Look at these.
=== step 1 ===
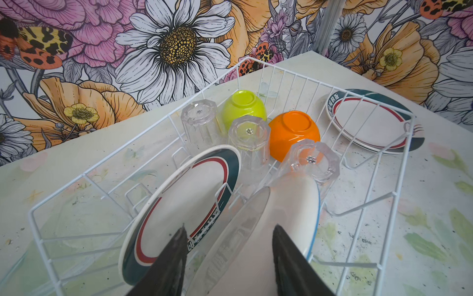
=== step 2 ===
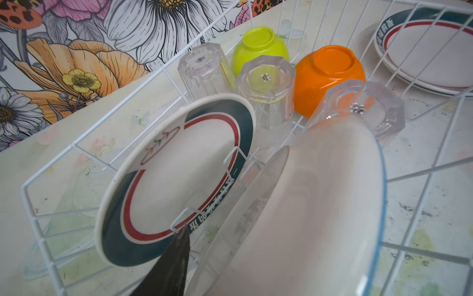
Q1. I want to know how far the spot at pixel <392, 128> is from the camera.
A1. 5.5 inches

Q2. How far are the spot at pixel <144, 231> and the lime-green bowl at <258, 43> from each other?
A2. 11.0 inches

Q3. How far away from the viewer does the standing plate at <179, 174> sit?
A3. 5.6 inches

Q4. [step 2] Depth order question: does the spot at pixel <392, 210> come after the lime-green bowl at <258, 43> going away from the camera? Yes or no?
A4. no

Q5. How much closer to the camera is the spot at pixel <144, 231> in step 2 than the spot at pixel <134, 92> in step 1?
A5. 12.0 inches

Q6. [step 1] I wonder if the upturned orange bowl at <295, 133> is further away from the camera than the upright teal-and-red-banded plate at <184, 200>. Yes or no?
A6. yes

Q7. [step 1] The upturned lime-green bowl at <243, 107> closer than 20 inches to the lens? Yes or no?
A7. yes

